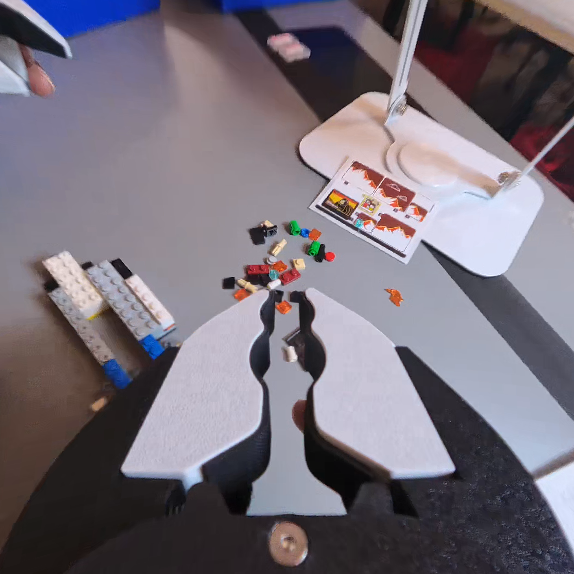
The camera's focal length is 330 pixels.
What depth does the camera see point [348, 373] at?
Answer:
About 8.4 centimetres from the camera.
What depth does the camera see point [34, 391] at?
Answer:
About 19.0 centimetres from the camera.
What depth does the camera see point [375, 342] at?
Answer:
About 9.6 centimetres from the camera.
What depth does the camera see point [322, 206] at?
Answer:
About 29.9 centimetres from the camera.
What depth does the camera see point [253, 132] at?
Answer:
About 34.2 centimetres from the camera.
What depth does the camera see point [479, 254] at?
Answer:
About 29.2 centimetres from the camera.
